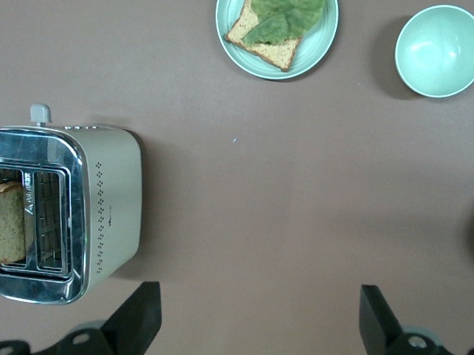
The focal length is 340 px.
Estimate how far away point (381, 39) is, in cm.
55.7
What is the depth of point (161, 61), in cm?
58.4
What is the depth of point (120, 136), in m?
0.549
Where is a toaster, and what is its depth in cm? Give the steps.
Pixel: (79, 172)
Edges: (71, 126), (71, 302)
Apparent span = 302 - 126 = 176 px
Real span ~ 24.9 cm
Distance = focal length * real span / apparent span = 340 * 24.9 / 176 = 48.1 cm
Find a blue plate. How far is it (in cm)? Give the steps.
Pixel: (315, 44)
Edges: (216, 21), (338, 21)
Apparent span = 338 - 216 = 122 px
Real span ~ 19.8 cm
Distance = focal length * real span / apparent span = 340 * 19.8 / 122 = 55.2 cm
